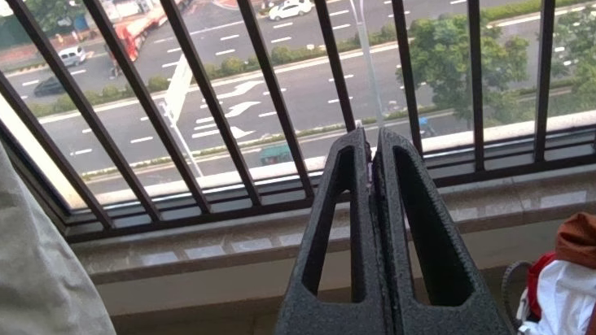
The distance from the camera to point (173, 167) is 118.5cm.
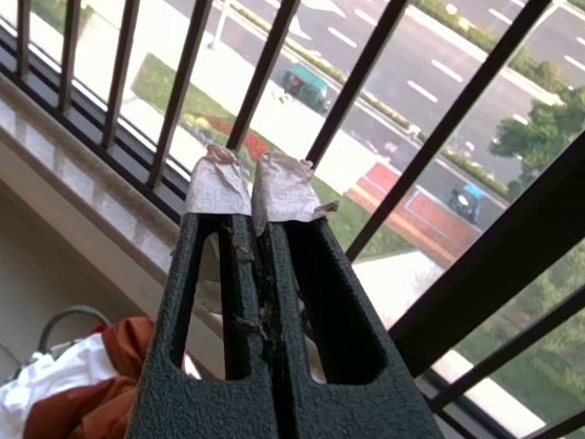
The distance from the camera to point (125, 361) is 87.4cm.
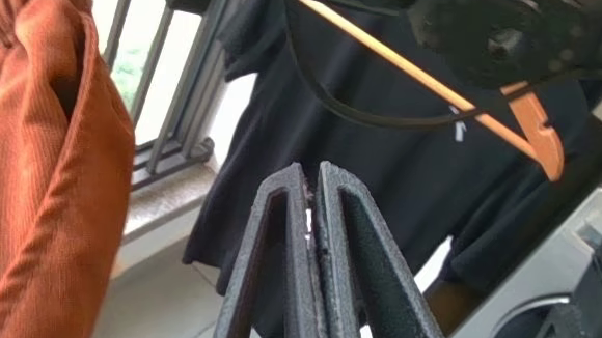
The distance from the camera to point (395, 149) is 89.4cm.
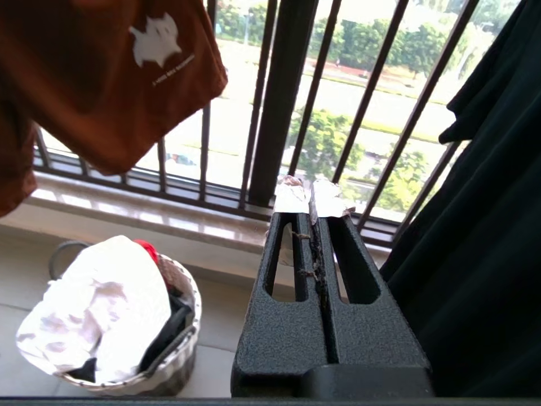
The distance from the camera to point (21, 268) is 109.6cm.
